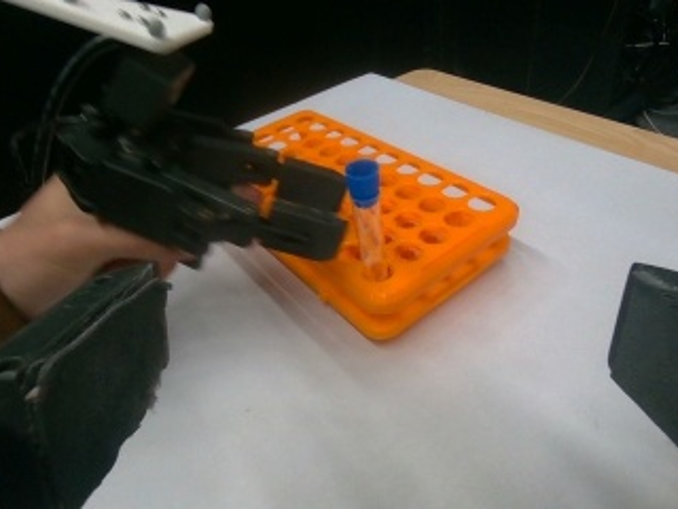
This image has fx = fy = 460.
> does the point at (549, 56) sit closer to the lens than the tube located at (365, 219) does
No
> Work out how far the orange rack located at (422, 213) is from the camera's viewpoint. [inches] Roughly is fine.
12 inches
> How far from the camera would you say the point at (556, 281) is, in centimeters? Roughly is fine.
30 centimeters
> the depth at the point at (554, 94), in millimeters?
1457 millimeters
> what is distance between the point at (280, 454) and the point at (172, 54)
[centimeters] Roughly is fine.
21 centimeters
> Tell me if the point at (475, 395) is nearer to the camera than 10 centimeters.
No
